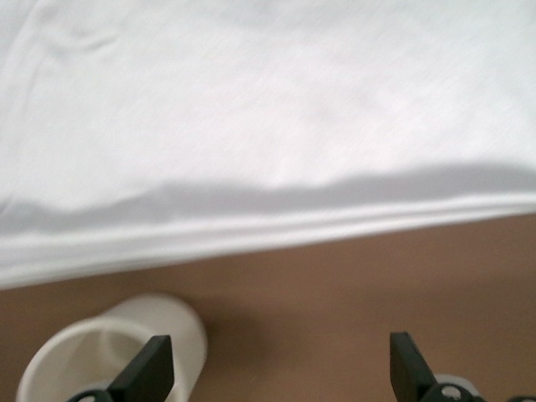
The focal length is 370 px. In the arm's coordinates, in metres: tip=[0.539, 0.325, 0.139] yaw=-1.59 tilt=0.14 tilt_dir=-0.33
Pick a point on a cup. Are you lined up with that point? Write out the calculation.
Cup: at (86, 355)
Spot straight below the gripper: (285, 279)
Error right in the picture ≈ -0.148 m
Error up in the picture ≈ -0.048 m
Picture right, in the arm's axes = (cos(yaw), sin(yaw)) = (cos(-1.59), sin(-1.59)) = (-0.019, -1.000)
Picture up, in the arm's axes = (-sin(yaw), cos(yaw)) = (1.000, -0.019)
Move = error right * picture right + error up * picture up = -0.148 * (-0.019, -1.000) + (-0.048) * (1.000, -0.019) = (-0.045, 0.149) m
New position = tip + move = (0.539, 0.325) + (-0.045, 0.149) = (0.494, 0.474) m
Distance to move = sqrt((-0.045)^2 + 0.149^2) = 0.156 m
Lined up (within 0.02 m)? 0.156 >= 0.02, so no
